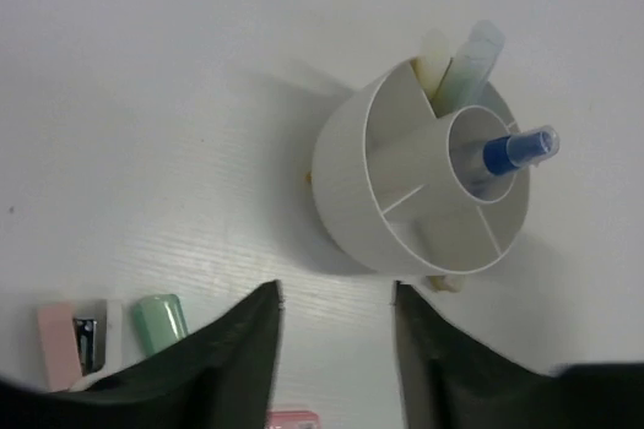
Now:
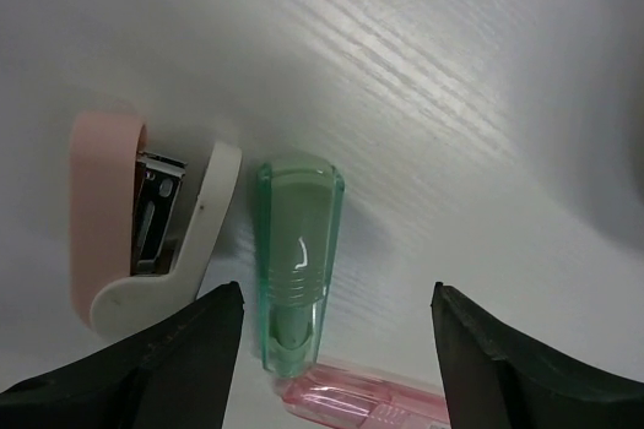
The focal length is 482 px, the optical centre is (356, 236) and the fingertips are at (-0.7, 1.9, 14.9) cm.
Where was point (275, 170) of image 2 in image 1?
[142, 305]
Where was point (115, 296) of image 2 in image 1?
[78, 390]
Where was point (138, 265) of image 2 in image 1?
[85, 370]
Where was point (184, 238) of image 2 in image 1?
[105, 345]
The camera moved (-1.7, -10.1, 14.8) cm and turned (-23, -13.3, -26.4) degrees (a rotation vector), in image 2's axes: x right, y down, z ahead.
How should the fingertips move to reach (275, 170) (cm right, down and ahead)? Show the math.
In image 1: (142, 305)
Lens distortion: small
Corrected for the turn = (142, 305) rotated by (23, 13.3, 26.4) degrees = (291, 39)
Disparity in y = 39 - 170 = -131 px
Pixels from centre = 39 - 236 = -197 px
Depth = (focal length * move down - pixels from centre * move ahead) / disparity = (482 * (-10.1) - (-197) * 14.8) / (-131) = (-4868.2 - (-2915.6)) / (-131) = -1952.6 / (-131) = 14.9 cm
Right of the camera = (x - centre x) * depth / focal length = (275 - 356) * 14.9 / 482 = -2.5 cm
Down from the camera = (y - centre y) * depth / focal length = (170 - 236) * 14.9 / 482 = -2.0 cm
From the fingertips = (right, down, depth) - fingertips = (-2.5, -2.0, 14.9) - (-0.7, 1.9, 14.9) = (-1.8, -3.9, 0.0) cm
Between the fingers? no
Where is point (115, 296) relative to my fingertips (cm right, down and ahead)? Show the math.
In image 1: (78, 390)
Lens distortion: small
Corrected for the turn = (78, 390) rotated by (23, 13.3, 26.4) degrees = (216, 91)
Disparity in y = 91 - 296 = -205 px
Pixels from centre = 91 - 236 = -145 px
Depth = (focal length * move down - pixels from centre * move ahead) / disparity = (482 * (-10.1) - (-145) * 14.8) / (-205) = (-4868.2 - (-2146)) / (-205) = -2722.2 / (-205) = 13.3 cm
Right of the camera = (x - centre x) * depth / focal length = (115 - 356) * 13.3 / 482 = -6.7 cm
Down from the camera = (y - centre y) * depth / focal length = (296 - 236) * 13.3 / 482 = 1.7 cm
From the fingertips = (right, down, depth) - fingertips = (-6.7, 1.7, 13.3) - (-0.7, 1.9, 14.9) = (-6.0, -0.2, -1.6) cm
Between the fingers? no
